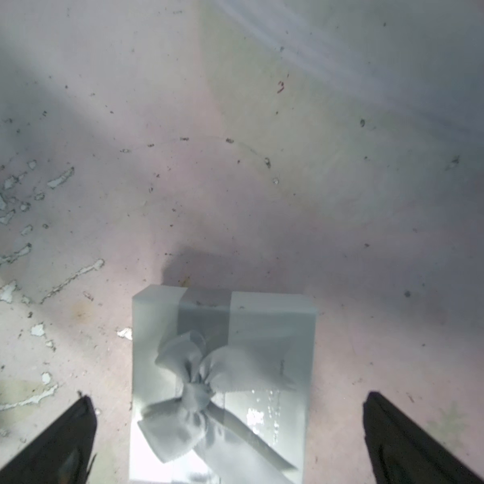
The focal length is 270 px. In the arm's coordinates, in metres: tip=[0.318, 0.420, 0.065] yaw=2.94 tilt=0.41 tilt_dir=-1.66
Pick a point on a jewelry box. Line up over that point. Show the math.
Jewelry box: pixel (221, 318)
Going straight down, the gripper lands at: (225, 391)
Error right in the image ≈ -0.002 m
Error up in the image ≈ 0.025 m
Image right, in the arm's axes = (cos(yaw), sin(yaw)) = (cos(2.94), sin(2.94)) = (-0.980, 0.200)
Image up, in the arm's axes = (-sin(yaw), cos(yaw)) = (-0.200, -0.980)
Move = error right * image right + error up * image up = -0.002 * (-0.980, 0.200) + 0.025 * (-0.200, -0.980) = (-0.003, -0.025) m
Target = tip + move = (0.318, 0.420) + (-0.003, -0.025) = (0.315, 0.395) m
Distance to move = sqrt((-0.003)^2 + (-0.025)^2) = 0.025 m
Already lined up (within 0.02 m)? 0.025 >= 0.02, so no
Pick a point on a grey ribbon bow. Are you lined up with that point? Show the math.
Grey ribbon bow: pixel (192, 389)
Going straight down, the gripper lands at: (225, 391)
Error right in the image ≈ -0.012 m
Error up in the image ≈ 0.003 m
Image right, in the arm's axes = (cos(yaw), sin(yaw)) = (cos(2.94), sin(2.94)) = (-0.980, 0.200)
Image up, in the arm's axes = (-sin(yaw), cos(yaw)) = (-0.200, -0.980)
Move = error right * image right + error up * image up = -0.012 * (-0.980, 0.200) + 0.003 * (-0.200, -0.980) = (0.011, -0.005) m
Target = tip + move = (0.318, 0.420) + (0.011, -0.005) = (0.329, 0.415) m
Distance to move = sqrt(0.011^2 + (-0.005)^2) = 0.012 m
Lined up (within 0.02 m)? 0.012 < 0.02, so yes
